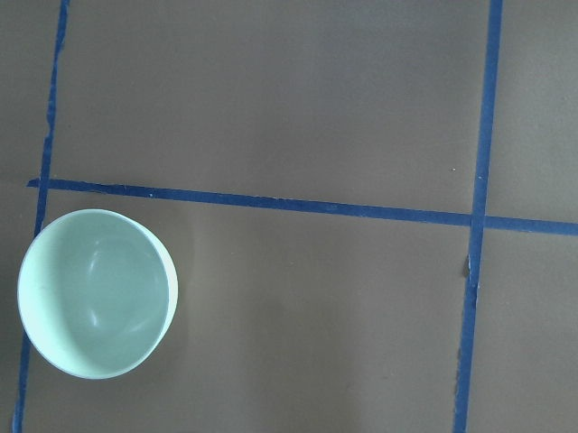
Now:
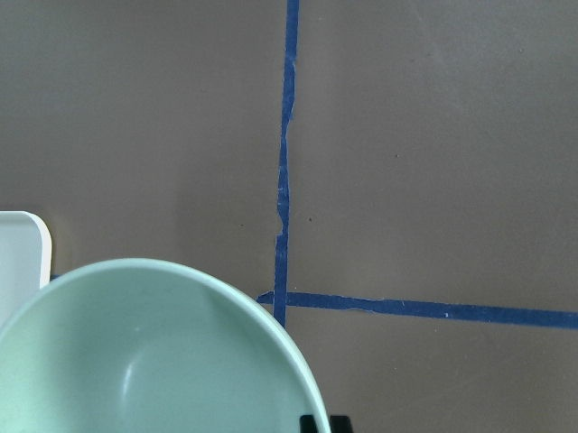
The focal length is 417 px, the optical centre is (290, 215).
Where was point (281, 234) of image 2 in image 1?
[48, 135]
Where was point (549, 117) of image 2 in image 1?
[224, 66]
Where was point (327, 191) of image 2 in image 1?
[82, 106]
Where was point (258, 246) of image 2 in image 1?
[31, 144]
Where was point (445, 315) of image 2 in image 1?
[150, 195]
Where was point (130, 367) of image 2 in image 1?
out of view
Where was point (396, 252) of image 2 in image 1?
[124, 151]
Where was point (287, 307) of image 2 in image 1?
[48, 189]
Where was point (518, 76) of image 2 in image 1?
[210, 36]
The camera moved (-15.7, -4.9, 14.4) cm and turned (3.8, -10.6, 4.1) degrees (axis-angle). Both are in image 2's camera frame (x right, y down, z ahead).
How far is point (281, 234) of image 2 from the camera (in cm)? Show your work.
Match in image 1: (48, 135)
Lens distortion: small
Corrected for the turn = (48, 135) rotated by (-3.8, 10.6, -4.1) degrees = (140, 182)
Parallax in x = 140 − 281 = -141 px
Pixels from centre = 140 − 290 = -150 px
Depth = (focal length × move right − pixels from centre × move ahead) / parallax = (417 × (-15.7) − (-150) × 14.4) / (-141) = (-6546.9 − (-2160)) / (-141) = -4386.9 / (-141) = 31.1 cm
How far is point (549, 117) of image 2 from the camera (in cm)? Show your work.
Match in image 1: (224, 66)
Lens distortion: small
Corrected for the turn = (224, 66) rotated by (-3.8, 10.6, -4.1) degrees = (293, 101)
Parallax in x = 293 − 549 = -256 px
Pixels from centre = 293 − 290 = 3 px
Depth = (focal length × move right − pixels from centre × move ahead) / parallax = (417 × (-15.7) − 3 × 14.4) / (-256) = (-6546.9 − 43.2) / (-256) = -6590.1 / (-256) = 25.7 cm
